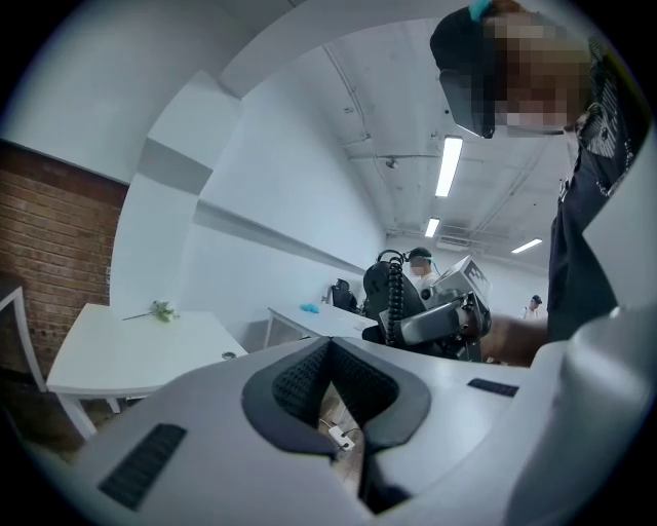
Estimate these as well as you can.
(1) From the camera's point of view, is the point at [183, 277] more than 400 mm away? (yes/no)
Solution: Yes
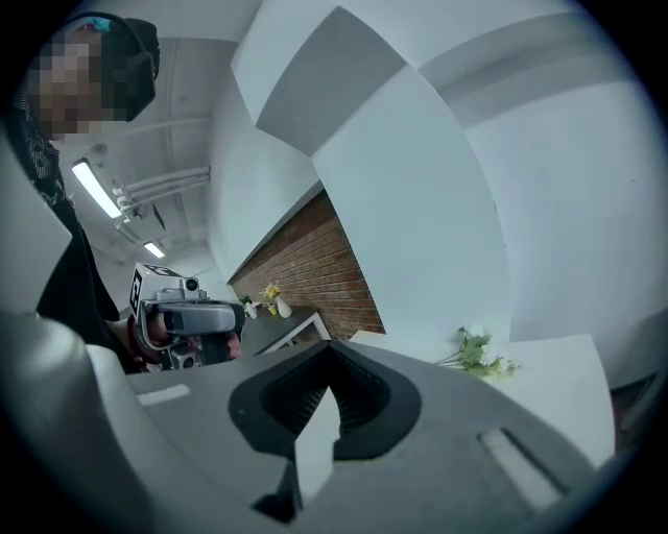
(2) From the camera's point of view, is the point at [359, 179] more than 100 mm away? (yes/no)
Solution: Yes
